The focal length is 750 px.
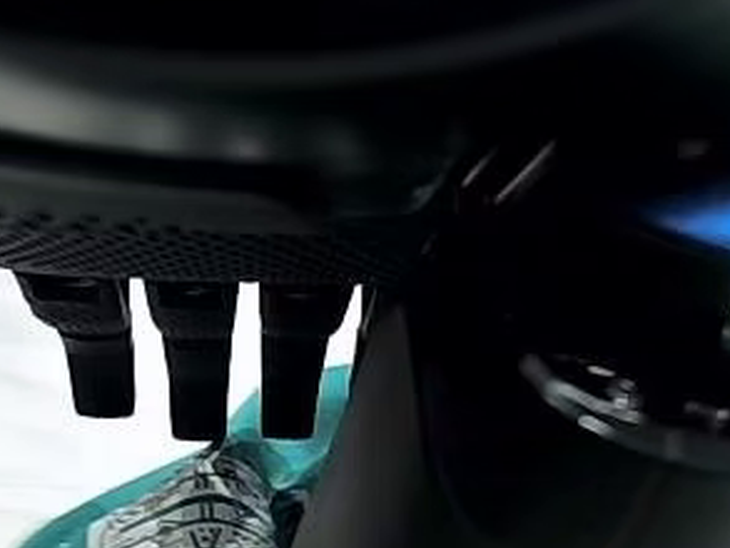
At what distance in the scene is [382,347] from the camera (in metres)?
0.067

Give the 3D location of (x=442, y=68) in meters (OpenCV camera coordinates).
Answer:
(0.005, -0.013, 0.056)

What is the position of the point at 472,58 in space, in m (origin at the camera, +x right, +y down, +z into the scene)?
(0.007, -0.014, 0.055)

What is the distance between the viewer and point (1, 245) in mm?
80

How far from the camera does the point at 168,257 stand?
8.5 cm

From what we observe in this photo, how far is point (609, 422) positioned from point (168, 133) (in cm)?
4.0

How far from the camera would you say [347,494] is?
68 millimetres

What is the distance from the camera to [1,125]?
0.057m

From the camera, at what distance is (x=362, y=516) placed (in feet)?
0.213

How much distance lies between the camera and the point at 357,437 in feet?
0.225

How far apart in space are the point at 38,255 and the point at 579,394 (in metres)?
0.061

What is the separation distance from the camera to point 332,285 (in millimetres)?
98

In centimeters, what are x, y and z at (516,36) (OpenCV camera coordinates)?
(0.9, -1.5, 5.4)

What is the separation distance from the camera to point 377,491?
6.4cm

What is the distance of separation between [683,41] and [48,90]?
43 mm
